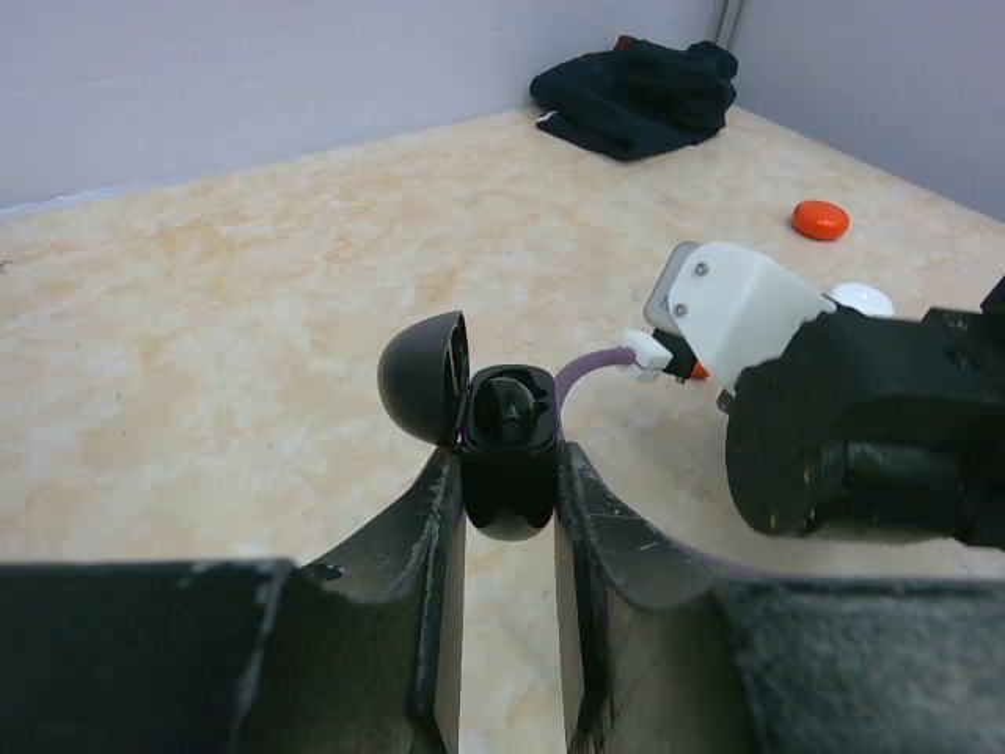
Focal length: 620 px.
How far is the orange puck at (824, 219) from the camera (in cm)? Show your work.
Real size ≈ 4.8 cm
Endpoints: (792, 219), (848, 219)
Apparent size = 848 − 792 = 56 px
Distance from the camera = focal length × real size ÷ apparent size = 620 × 4.8 ÷ 56 = 53.1 cm
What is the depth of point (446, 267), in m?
0.482
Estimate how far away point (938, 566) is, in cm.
32.0
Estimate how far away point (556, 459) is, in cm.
12.4
